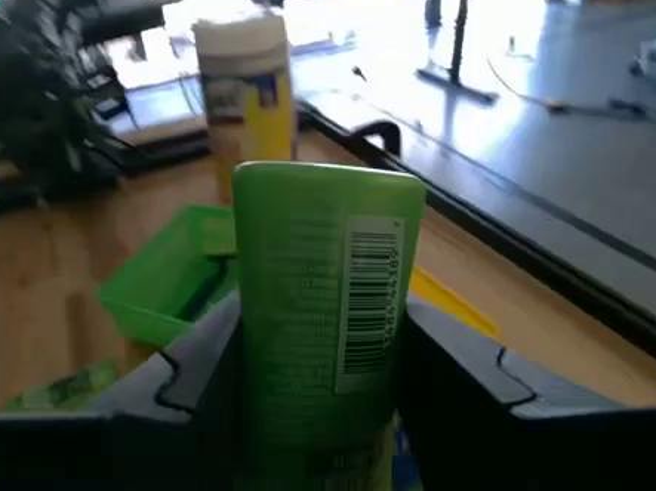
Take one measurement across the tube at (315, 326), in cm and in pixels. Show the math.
Real size ≈ 2.8 cm
Opposite edges: (243, 326), (400, 326)
Size in pixels = 400 − 243 = 157 px
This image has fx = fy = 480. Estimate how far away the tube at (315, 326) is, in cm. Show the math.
Depth = focal length × real size / size in pixels = 480 × 2.8 / 157 = 8.6 cm
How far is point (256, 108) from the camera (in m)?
0.53
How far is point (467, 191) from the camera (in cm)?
223.7
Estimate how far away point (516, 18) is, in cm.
419.9
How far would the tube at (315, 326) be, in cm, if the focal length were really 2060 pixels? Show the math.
Depth = focal length × real size / size in pixels = 2060 × 2.8 / 157 = 36.7 cm
